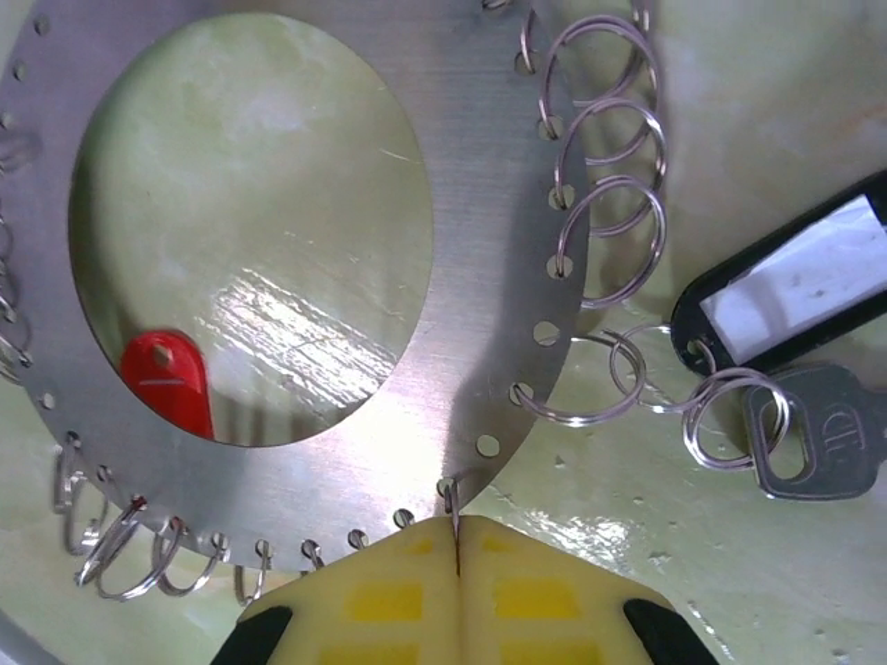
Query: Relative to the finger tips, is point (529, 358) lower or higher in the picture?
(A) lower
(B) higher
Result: (B)
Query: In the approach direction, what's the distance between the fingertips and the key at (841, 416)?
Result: 1.1 cm.
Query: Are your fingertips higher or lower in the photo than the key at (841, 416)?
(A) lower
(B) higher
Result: (A)
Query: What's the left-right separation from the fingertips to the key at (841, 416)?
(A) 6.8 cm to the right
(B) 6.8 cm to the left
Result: (A)
